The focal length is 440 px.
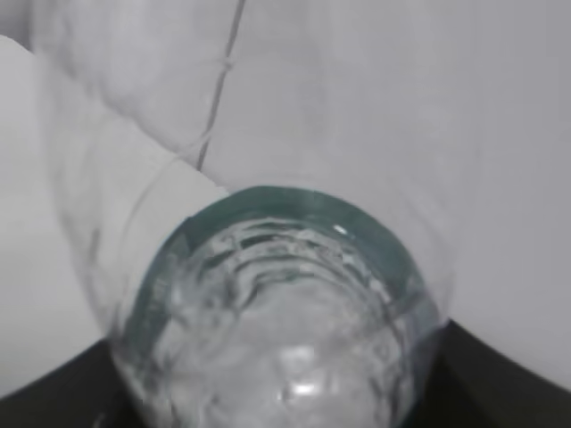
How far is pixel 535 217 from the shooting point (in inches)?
12.20

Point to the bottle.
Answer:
(286, 304)

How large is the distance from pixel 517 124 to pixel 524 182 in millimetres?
41

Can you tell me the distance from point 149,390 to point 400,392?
0.050 m

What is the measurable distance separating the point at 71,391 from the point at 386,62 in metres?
0.298

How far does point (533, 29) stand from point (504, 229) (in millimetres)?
138

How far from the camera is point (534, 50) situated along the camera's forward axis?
29.0cm

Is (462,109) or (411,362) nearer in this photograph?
(411,362)

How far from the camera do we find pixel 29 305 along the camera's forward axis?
10.66 inches

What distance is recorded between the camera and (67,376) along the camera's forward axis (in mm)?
71

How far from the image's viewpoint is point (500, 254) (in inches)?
12.98

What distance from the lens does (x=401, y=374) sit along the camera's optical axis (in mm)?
91

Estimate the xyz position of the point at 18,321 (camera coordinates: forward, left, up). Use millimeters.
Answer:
(260, 159, -73)

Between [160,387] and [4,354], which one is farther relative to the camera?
[4,354]

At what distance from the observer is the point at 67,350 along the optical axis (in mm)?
253

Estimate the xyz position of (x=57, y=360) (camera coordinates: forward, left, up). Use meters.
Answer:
(0.246, 0.128, -0.091)

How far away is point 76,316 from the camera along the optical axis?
0.897 ft

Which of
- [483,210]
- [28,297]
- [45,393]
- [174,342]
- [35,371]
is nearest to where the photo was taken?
[45,393]
